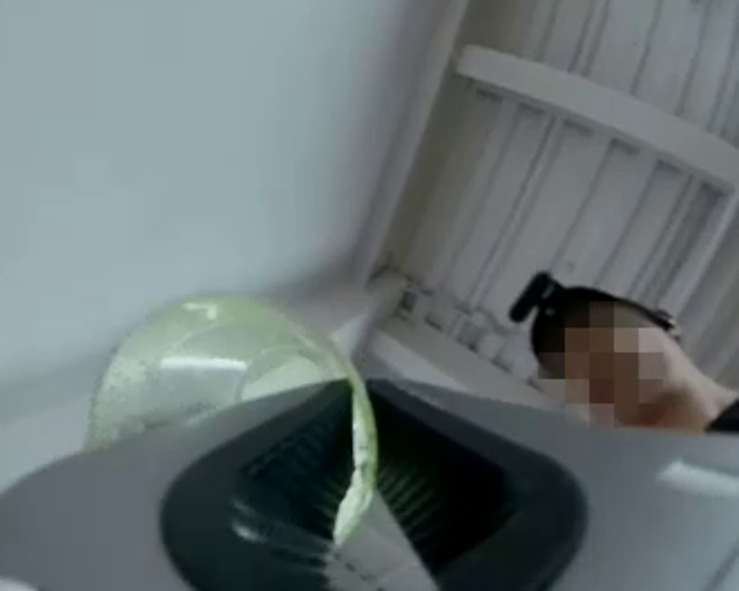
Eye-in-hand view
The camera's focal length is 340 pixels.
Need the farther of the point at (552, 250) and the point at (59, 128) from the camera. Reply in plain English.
The point at (552, 250), it's more distant.
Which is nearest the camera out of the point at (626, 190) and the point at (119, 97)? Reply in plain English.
That would be the point at (119, 97).
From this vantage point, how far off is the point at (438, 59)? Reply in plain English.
Approximately 111.9 cm.
